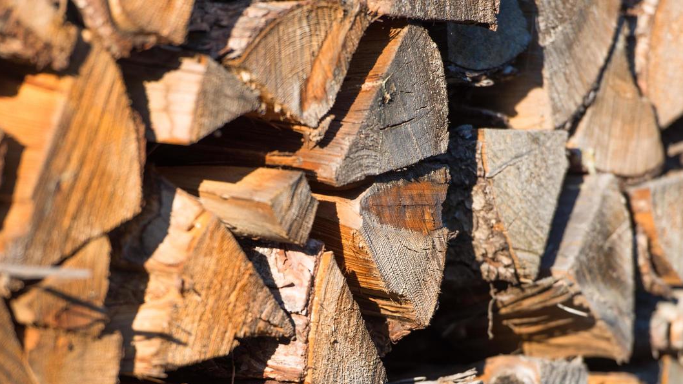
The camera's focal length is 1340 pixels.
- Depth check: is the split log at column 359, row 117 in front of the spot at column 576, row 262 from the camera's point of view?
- yes
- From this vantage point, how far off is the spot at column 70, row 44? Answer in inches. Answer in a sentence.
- The spot at column 70, row 44 is at a depth of 30.2 inches.
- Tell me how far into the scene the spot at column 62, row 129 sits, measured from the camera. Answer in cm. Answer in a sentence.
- In this image, the depth of the spot at column 62, row 129 is roughly 77.6 centimeters.
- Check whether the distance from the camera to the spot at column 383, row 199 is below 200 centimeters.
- yes
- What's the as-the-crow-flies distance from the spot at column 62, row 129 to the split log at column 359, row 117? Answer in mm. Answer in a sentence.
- The real-world distance between the spot at column 62, row 129 and the split log at column 359, row 117 is approximately 251 millimeters.
